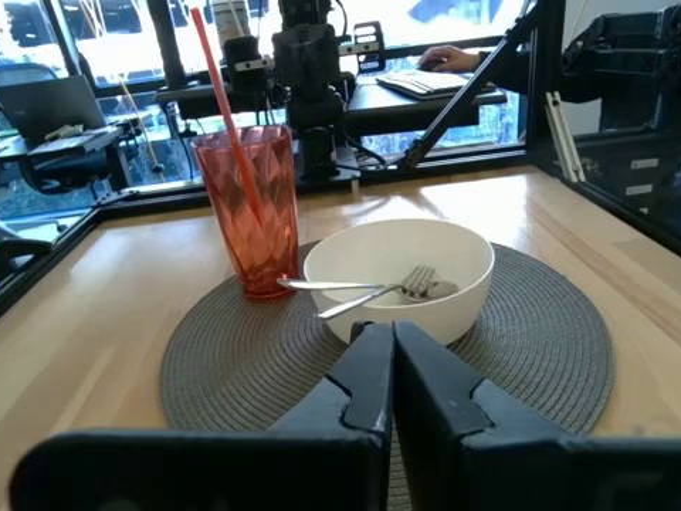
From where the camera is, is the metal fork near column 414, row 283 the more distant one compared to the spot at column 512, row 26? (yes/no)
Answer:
No.
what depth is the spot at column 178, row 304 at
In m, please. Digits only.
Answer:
0.477
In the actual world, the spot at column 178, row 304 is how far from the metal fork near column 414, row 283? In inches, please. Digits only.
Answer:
9.6
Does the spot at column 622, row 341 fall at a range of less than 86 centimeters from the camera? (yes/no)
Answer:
Yes.
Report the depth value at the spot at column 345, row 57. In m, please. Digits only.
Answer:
0.577
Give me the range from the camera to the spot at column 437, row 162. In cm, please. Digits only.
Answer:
76.4
